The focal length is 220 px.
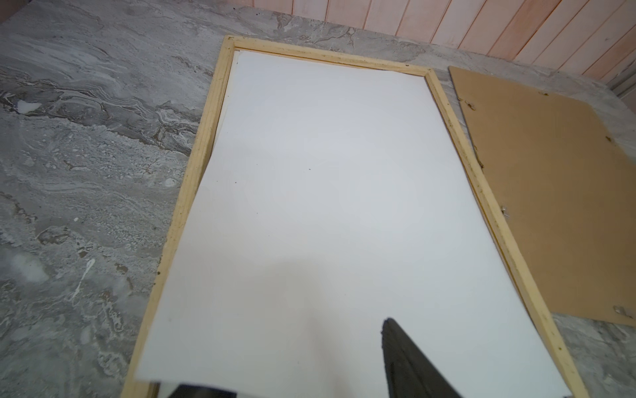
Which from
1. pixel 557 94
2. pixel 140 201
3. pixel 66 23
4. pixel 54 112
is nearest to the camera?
pixel 140 201

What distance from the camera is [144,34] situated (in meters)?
0.328

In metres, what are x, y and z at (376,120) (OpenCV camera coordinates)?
(0.091, -0.110, 0.311)

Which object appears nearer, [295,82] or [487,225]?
[487,225]

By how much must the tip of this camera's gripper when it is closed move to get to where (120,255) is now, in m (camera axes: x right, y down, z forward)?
(-0.158, -0.012, 0.092)

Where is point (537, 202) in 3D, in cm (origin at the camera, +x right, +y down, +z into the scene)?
(29.6, -0.5, 29.2)

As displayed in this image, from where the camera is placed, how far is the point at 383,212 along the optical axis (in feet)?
0.778

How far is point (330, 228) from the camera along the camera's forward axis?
216mm

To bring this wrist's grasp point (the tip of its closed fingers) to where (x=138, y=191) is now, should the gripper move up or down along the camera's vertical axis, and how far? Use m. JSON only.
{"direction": "up", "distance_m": 0.063}

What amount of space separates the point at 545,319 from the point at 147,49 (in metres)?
0.551

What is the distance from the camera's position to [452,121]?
31.3 cm

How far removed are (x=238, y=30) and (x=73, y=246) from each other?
36.7 cm

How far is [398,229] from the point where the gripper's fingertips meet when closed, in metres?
0.167

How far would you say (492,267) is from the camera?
0.760 ft

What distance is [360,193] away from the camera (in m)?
0.242

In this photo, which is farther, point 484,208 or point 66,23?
point 66,23

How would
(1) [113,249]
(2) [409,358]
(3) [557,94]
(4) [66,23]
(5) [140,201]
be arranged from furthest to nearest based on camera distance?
(3) [557,94] > (4) [66,23] > (5) [140,201] > (1) [113,249] > (2) [409,358]

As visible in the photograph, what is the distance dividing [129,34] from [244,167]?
0.284 m

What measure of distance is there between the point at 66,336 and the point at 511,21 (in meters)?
0.762

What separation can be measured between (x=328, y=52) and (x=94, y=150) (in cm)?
32.5

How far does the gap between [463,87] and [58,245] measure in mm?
571

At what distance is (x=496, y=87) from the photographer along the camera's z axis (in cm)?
41.6

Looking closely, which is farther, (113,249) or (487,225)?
(487,225)

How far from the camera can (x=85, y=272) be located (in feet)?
0.577

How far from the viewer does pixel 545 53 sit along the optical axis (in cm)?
48.5

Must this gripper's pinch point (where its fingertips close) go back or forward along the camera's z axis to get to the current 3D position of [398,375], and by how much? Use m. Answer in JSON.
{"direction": "back", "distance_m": 0.017}

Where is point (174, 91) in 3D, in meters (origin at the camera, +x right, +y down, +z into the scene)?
(-0.174, -0.135, 0.283)
